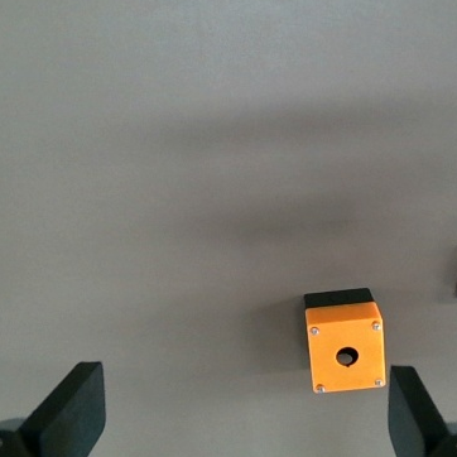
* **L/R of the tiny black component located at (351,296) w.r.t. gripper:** Right
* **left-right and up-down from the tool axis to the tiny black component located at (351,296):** 8 cm to the right, 8 cm down
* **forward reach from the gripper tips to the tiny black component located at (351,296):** 34 cm
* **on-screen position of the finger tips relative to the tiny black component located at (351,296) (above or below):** Below
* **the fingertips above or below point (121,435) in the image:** Above
